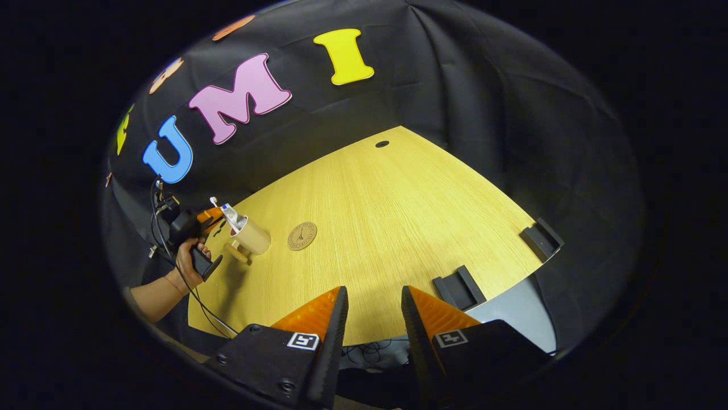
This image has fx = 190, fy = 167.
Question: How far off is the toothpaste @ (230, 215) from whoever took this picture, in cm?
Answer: About 37.5 cm.

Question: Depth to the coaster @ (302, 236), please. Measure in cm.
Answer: About 43.2 cm.

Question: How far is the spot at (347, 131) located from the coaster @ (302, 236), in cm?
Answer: About 55.2 cm.

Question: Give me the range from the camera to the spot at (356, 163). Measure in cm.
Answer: About 61.8 cm.

